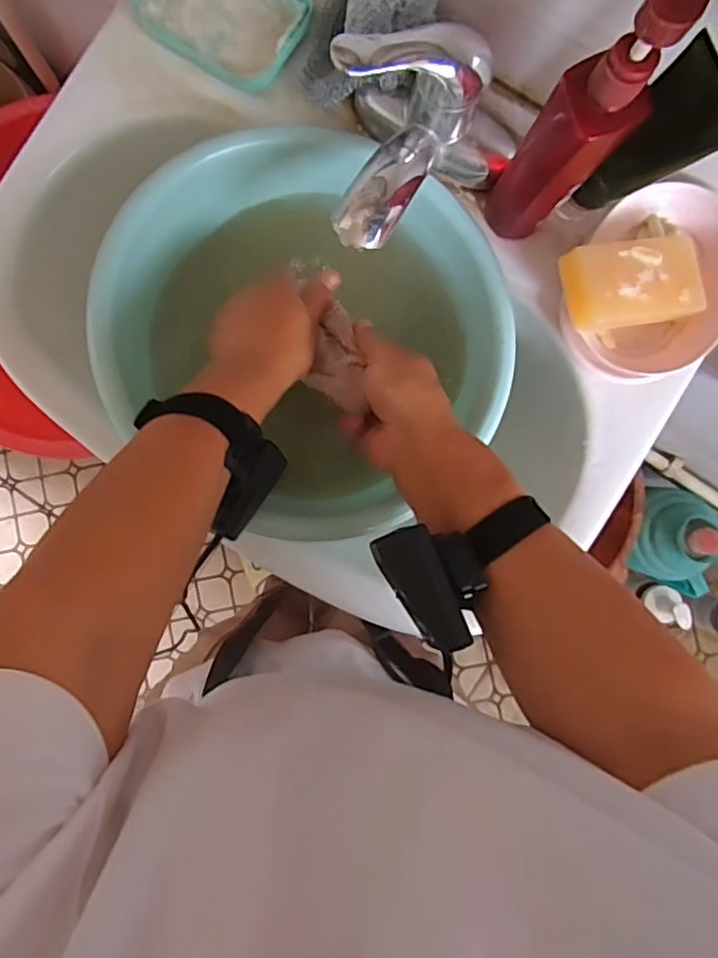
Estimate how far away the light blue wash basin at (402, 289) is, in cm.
49.1
